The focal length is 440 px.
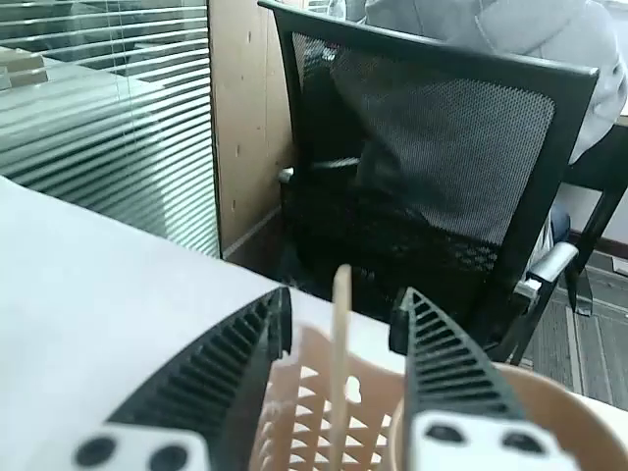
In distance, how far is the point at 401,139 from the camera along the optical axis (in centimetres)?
66.3

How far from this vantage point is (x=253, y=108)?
1067mm

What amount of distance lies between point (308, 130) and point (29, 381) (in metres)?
0.584

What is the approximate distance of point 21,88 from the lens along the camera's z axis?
0.687 metres

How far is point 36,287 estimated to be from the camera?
432 millimetres

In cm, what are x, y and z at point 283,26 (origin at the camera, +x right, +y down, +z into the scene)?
(-6.3, -32.8, 69.3)

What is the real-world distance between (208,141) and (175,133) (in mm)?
90

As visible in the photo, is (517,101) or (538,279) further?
(538,279)

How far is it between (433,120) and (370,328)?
319 mm

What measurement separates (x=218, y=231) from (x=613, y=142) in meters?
1.039

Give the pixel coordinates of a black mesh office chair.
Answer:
[432, 196]

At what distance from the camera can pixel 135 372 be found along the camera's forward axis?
0.365 metres

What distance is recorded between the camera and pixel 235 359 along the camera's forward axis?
0.098 meters

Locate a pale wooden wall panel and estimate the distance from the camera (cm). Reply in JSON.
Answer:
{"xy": [240, 118], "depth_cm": 104.2}

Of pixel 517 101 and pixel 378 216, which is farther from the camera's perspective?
pixel 378 216

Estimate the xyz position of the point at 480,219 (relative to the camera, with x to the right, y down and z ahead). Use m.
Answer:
(0.225, -0.024, 0.637)

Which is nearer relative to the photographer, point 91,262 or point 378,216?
point 91,262

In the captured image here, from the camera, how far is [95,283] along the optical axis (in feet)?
1.467

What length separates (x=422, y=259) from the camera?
2.360 ft
